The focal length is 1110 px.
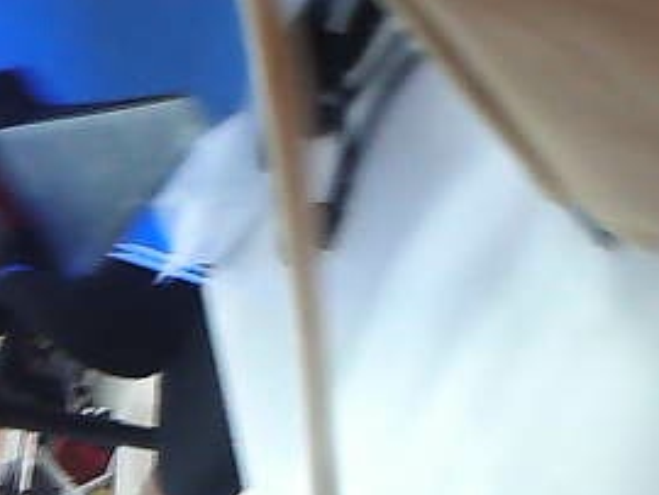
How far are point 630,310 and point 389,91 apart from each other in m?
0.213

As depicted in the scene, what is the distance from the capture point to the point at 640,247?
0.234 metres

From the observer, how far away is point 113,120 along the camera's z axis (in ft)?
0.901

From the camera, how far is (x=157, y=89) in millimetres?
563

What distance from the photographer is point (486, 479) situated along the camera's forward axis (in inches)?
10.57

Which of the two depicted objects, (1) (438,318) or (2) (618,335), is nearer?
(2) (618,335)

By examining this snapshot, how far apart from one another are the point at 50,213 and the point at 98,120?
3.6cm

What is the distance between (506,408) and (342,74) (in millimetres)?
231

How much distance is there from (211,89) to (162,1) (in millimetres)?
49

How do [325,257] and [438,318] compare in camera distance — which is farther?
[325,257]

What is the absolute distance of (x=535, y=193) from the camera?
29.2cm

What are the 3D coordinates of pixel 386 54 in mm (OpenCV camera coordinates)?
(23, -78, 447)

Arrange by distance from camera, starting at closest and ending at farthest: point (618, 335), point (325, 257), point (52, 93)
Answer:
point (618, 335), point (325, 257), point (52, 93)

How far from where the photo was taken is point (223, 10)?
556mm

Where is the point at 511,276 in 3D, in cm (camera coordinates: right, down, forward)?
(4.8, 0.8, 29.0)

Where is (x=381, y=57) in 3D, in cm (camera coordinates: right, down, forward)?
(2.1, -7.8, 45.2)

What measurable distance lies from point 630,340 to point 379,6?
0.893 feet

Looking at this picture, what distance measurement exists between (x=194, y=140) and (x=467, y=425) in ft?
0.329

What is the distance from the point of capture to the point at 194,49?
1.835ft

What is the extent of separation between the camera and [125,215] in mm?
290

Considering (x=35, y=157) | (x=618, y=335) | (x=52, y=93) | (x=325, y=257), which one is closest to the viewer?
(x=618, y=335)

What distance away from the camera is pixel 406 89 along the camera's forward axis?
0.413 metres

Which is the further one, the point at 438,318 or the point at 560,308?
the point at 438,318
